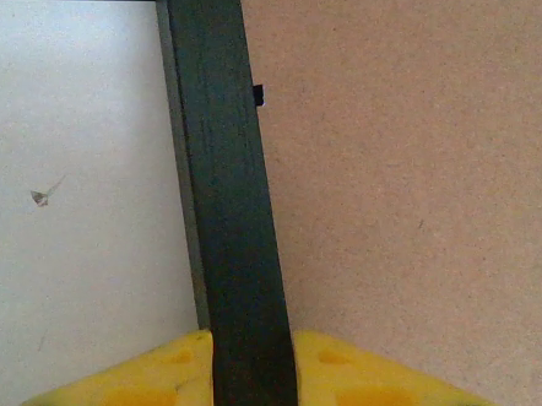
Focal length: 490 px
**How much distance lies between the spot at pixel 345,61 and the spot at pixel 298,171, point to point? Use centimeters. Use a full sentence.**
Taking depth into account, the spot at pixel 345,61 and the spot at pixel 298,171 are 3.0cm apart.

**Tell me if the spot at pixel 411,329 is nearer to the camera than 9.2cm.**
no

**i need the depth for the spot at pixel 486,32
Use centimeters. Use a full sentence.**
Relative to the camera, the spot at pixel 486,32 sits at a depth of 13.4cm.

